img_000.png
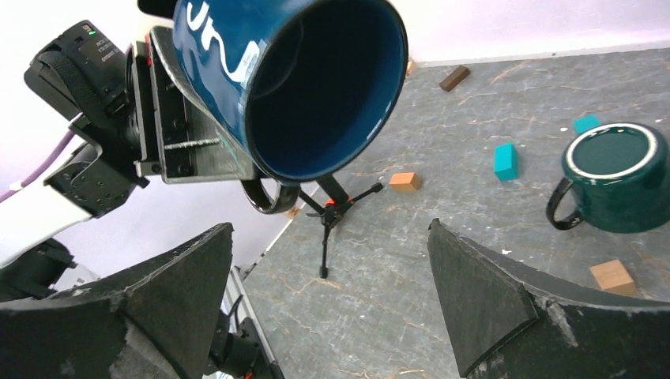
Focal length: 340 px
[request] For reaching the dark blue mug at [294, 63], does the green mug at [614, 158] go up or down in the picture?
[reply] Up
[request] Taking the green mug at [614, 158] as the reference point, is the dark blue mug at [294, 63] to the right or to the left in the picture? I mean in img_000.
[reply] Left
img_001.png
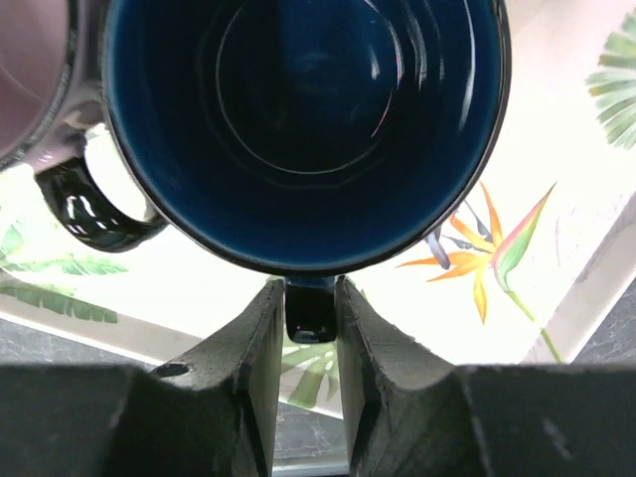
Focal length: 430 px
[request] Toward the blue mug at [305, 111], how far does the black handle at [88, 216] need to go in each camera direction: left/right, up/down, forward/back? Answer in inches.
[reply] 2.2 inches to the right, 1.5 inches up, 1.3 inches forward
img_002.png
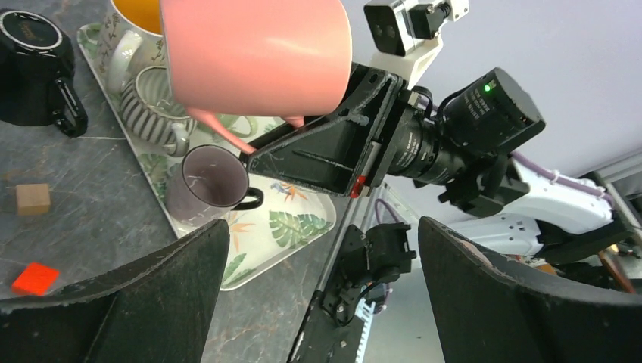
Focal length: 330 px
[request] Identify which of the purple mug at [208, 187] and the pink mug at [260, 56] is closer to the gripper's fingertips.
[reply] The pink mug
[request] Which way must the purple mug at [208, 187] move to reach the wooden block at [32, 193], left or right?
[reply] Left
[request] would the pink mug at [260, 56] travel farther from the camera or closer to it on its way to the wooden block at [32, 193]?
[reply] Farther
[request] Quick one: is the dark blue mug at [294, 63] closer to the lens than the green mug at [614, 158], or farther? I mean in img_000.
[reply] Closer
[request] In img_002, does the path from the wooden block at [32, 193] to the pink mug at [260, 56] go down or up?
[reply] Up
